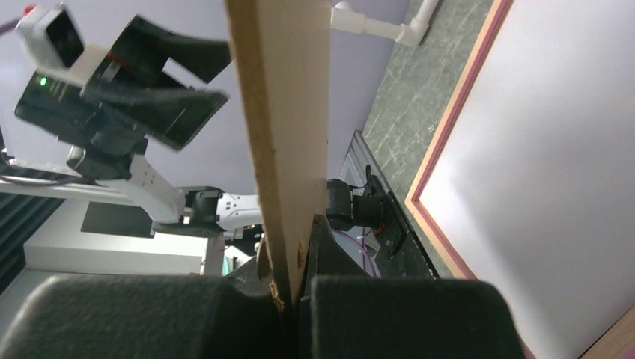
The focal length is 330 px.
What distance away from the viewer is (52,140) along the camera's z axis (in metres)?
0.85

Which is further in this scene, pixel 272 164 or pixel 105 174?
pixel 105 174

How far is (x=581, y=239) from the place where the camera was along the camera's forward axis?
294 millimetres

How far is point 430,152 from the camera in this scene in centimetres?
51.4

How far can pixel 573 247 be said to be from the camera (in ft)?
0.98

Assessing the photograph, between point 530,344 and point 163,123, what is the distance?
432 mm

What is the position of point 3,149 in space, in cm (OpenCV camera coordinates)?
(-85.0, -7.7, 85.5)

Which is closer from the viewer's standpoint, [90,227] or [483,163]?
[483,163]

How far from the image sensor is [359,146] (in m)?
0.85

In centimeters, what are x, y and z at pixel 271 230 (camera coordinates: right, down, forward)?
(-1.1, 1.1, 6.9)

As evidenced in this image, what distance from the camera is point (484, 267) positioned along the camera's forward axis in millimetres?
397

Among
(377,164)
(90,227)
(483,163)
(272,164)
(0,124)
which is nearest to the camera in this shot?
(272,164)

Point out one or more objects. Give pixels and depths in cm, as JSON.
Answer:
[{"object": "white sheet", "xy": [555, 164], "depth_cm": 33.0}]

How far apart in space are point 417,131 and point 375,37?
0.29m

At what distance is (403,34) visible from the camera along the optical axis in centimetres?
61.0

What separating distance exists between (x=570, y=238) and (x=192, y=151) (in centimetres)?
84.7

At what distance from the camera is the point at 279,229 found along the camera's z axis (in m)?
0.07

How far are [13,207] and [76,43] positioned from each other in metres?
3.50
